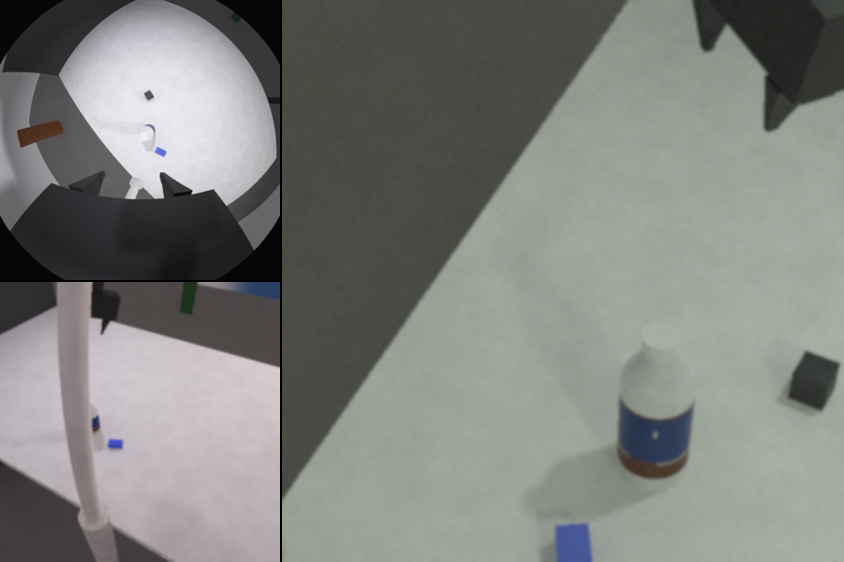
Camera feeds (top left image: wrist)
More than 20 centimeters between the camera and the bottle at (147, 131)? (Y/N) Y
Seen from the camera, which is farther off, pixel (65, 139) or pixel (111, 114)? Pixel (65, 139)
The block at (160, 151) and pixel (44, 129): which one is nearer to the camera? The block at (160, 151)
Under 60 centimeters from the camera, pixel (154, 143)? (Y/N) Y
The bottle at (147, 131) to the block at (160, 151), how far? About 16.4 centimeters
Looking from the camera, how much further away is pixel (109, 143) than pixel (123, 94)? About 9.8 centimeters
